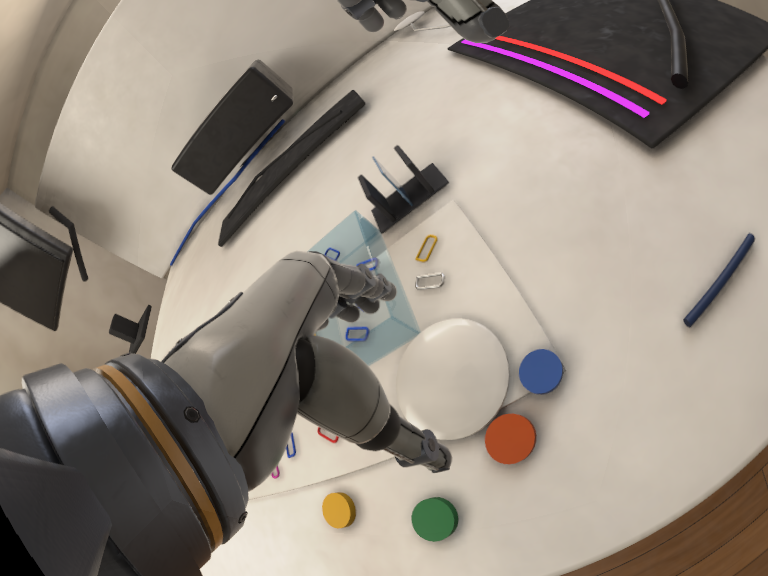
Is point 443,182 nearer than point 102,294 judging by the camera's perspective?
Yes

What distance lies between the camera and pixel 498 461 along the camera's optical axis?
223 millimetres

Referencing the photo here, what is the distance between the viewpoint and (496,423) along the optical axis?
239 mm

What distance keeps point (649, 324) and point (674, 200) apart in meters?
0.135

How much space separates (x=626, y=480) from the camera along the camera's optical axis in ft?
0.520

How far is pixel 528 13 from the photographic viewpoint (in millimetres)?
453

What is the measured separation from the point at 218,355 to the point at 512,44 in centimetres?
66.5

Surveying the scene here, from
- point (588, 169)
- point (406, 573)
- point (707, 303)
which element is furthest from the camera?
point (588, 169)

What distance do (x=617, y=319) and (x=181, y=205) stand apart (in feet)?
4.926

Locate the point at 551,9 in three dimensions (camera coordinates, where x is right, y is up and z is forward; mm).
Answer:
(360, 599, 415)

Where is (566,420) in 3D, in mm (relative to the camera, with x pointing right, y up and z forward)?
(150, -109, 212)

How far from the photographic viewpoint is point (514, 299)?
0.930ft

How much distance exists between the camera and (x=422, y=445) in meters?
0.132

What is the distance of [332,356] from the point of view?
0.324 ft

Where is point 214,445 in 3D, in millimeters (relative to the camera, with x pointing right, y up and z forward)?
(-37, -34, 55)

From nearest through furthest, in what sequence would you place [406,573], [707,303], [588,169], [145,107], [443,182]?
1. [707,303]
2. [406,573]
3. [588,169]
4. [443,182]
5. [145,107]

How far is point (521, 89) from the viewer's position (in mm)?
395

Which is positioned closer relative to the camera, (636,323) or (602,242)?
(636,323)

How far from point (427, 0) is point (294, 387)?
0.119m

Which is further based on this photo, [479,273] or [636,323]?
[479,273]

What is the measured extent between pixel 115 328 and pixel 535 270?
1.678 m

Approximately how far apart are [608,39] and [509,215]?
39.4 cm

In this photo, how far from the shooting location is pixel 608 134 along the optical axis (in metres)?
0.278
